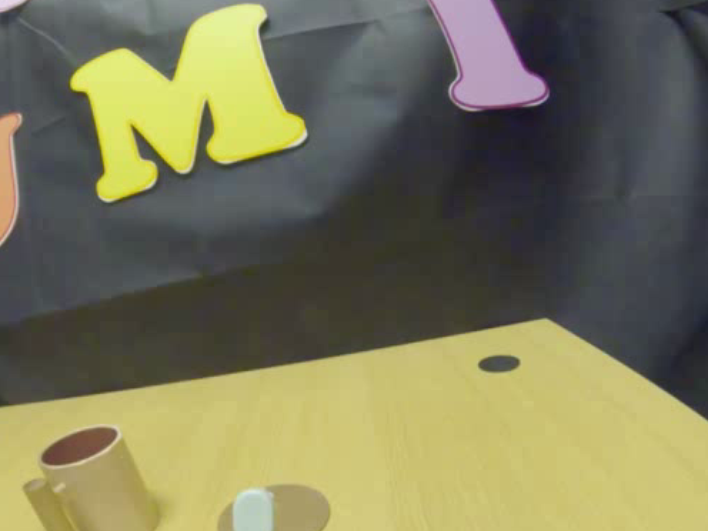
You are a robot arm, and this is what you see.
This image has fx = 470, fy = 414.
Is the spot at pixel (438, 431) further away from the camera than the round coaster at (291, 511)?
Yes
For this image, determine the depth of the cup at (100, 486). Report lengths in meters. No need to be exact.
0.25m
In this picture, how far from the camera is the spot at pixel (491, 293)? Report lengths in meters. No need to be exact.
0.64m
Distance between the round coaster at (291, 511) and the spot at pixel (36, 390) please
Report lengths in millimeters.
650mm
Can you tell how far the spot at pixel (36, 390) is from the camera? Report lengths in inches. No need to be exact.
26in
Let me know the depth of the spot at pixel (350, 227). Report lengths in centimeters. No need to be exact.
63cm
